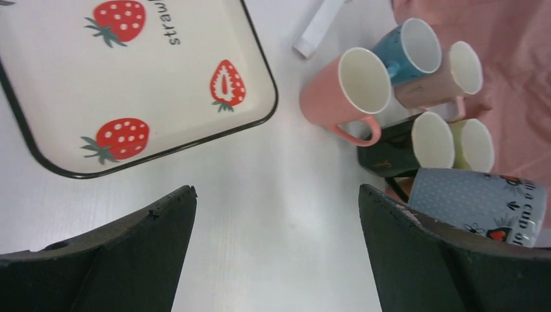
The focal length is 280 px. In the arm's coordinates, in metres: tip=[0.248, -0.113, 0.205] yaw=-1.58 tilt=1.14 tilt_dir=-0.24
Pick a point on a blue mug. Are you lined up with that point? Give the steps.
Blue mug: at (408, 50)
Spot straight below the gripper: (201, 204)
Error right in the image ~ 0.261 m
Error up in the image ~ 0.218 m
Image right, in the arm's axes = (cos(yaw), sin(yaw)) = (cos(-1.58), sin(-1.58)) = (-0.009, -1.000)
Image up, in the arm's axes = (-sin(yaw), cos(yaw)) = (1.000, -0.009)
Move = error right * image right + error up * image up = 0.261 * (-0.009, -1.000) + 0.218 * (1.000, -0.009) = (0.216, -0.263) m
Goal = tip + move = (0.248, -0.113) + (0.216, -0.263) = (0.464, -0.376) m
Distance to move = sqrt(0.216**2 + (-0.263)**2) = 0.340 m
Lined up (within 0.02 m)? 0.340 >= 0.02, so no
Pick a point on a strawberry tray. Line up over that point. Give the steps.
Strawberry tray: at (136, 78)
Spot straight below the gripper: (201, 204)
Error right in the image ~ -0.078 m
Error up in the image ~ 0.135 m
Image right, in the arm's axes = (cos(yaw), sin(yaw)) = (cos(-1.58), sin(-1.58)) = (-0.009, -1.000)
Image up, in the arm's axes = (-sin(yaw), cos(yaw)) = (1.000, -0.009)
Move = error right * image right + error up * image up = -0.078 * (-0.009, -1.000) + 0.135 * (1.000, -0.009) = (0.136, 0.077) m
Goal = tip + move = (0.248, -0.113) + (0.136, 0.077) = (0.384, -0.036) m
Distance to move = sqrt(0.136**2 + 0.077**2) = 0.156 m
Lined up before the move (within 0.02 m)? 0.156 >= 0.02, so no
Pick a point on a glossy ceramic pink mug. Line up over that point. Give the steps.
Glossy ceramic pink mug: at (335, 97)
Spot straight below the gripper: (201, 204)
Error right in the image ~ 0.128 m
Error up in the image ~ 0.120 m
Image right, in the arm's axes = (cos(yaw), sin(yaw)) = (cos(-1.58), sin(-1.58)) = (-0.009, -1.000)
Image up, in the arm's axes = (-sin(yaw), cos(yaw)) = (1.000, -0.009)
Move = error right * image right + error up * image up = 0.128 * (-0.009, -1.000) + 0.120 * (1.000, -0.009) = (0.119, -0.129) m
Goal = tip + move = (0.248, -0.113) + (0.119, -0.129) = (0.367, -0.242) m
Distance to move = sqrt(0.119**2 + (-0.129)**2) = 0.176 m
Lined up before the move (within 0.02 m)? 0.176 >= 0.02, so no
